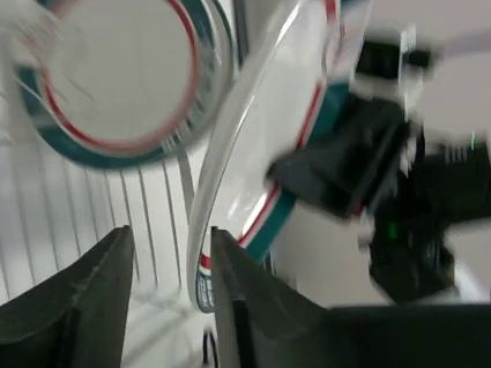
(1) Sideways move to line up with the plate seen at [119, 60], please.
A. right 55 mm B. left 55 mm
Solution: B
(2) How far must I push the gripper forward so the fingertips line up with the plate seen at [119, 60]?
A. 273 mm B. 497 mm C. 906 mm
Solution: A
